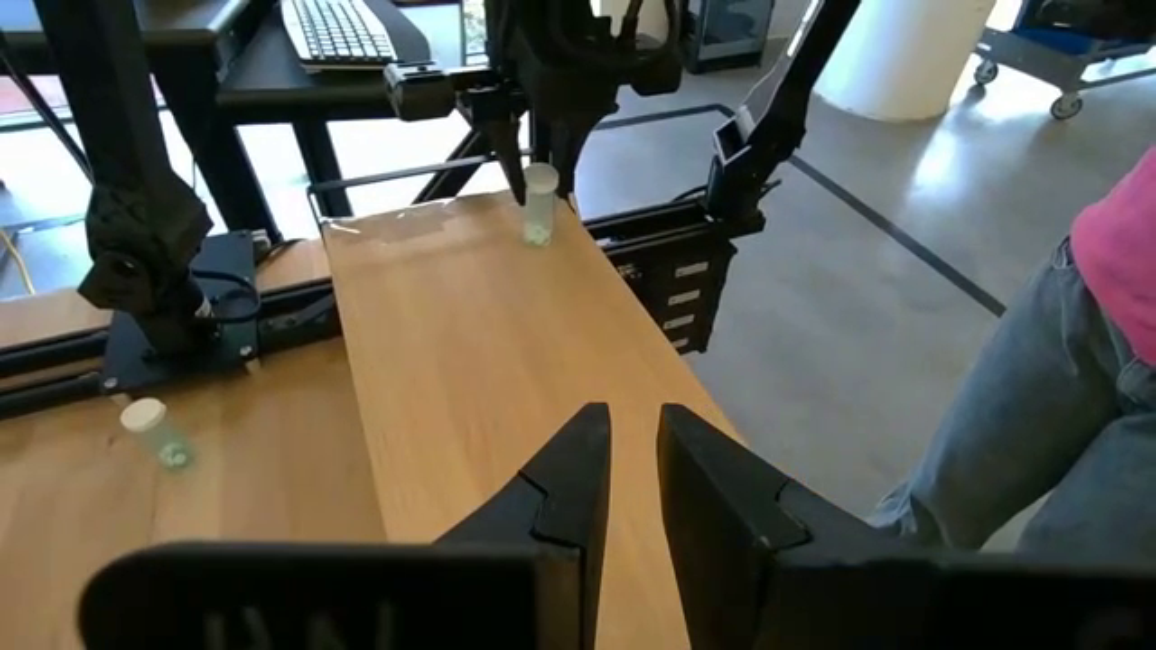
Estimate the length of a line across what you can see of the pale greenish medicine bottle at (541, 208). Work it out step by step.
Real size ~ 6.3 cm
Edges: (541, 163), (541, 244)
Apparent size = 244 - 163 = 81 px
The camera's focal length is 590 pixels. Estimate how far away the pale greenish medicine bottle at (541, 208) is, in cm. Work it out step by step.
Distance from the camera = focal length * real size / apparent size = 590 * 6.3 / 81 = 45.9 cm
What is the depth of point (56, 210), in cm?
210.3
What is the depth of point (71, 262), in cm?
193.3
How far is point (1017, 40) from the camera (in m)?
3.065
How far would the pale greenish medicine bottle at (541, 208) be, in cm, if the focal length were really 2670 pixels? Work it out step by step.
Distance from the camera = focal length * real size / apparent size = 2670 * 6.3 / 81 = 207.7 cm
